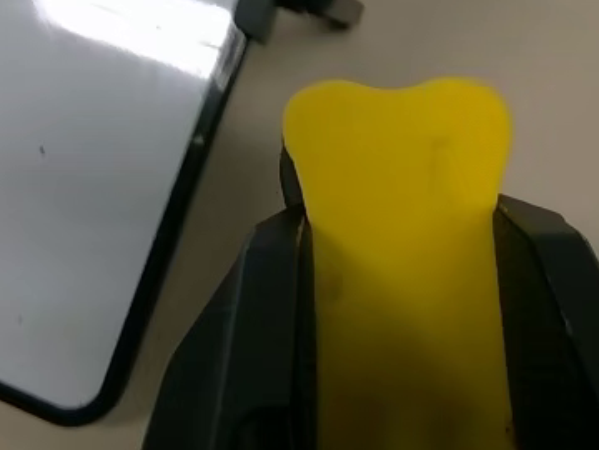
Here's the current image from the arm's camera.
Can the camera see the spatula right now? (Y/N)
N
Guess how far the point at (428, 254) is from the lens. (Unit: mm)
89 mm
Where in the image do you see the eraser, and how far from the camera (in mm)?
(396, 204), 90 mm
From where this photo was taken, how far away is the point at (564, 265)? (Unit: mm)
74 mm
